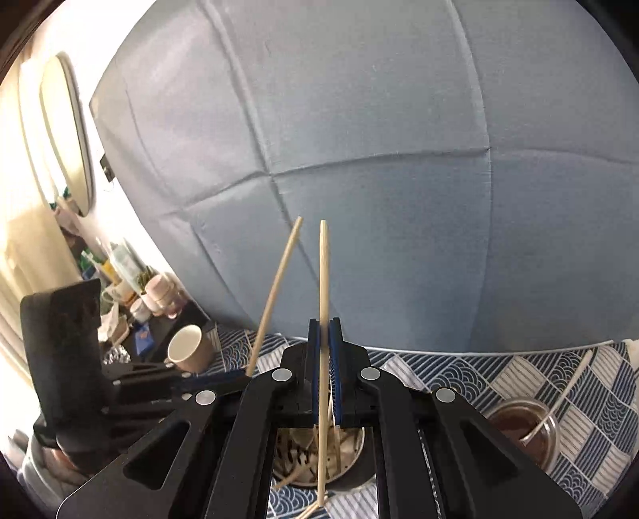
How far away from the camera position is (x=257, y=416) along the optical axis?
0.197ft

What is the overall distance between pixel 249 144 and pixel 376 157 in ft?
0.418

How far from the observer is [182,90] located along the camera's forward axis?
196mm

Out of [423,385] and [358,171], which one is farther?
[423,385]

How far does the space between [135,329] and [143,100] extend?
1.897ft

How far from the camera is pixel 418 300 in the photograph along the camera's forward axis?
11.07 inches

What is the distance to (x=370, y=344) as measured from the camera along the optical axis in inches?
15.42

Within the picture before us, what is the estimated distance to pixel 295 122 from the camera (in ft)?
0.627

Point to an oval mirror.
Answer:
(66, 132)

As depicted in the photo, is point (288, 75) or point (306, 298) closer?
point (288, 75)

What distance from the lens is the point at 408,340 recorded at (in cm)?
34.6

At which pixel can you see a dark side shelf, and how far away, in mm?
[160, 331], 500 mm

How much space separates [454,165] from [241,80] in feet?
0.679

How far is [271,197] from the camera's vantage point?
0.256m

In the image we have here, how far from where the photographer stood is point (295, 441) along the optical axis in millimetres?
245

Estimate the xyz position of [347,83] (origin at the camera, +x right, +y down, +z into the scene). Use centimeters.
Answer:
(2.3, -14.4, 15.4)

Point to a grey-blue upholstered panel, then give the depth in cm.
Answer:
[360,160], 19.5 cm

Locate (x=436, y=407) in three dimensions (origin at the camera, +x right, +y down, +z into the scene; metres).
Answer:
(0.036, 0.044, 0.060)

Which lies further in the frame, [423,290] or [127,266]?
[127,266]

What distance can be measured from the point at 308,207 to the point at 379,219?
0.073 metres
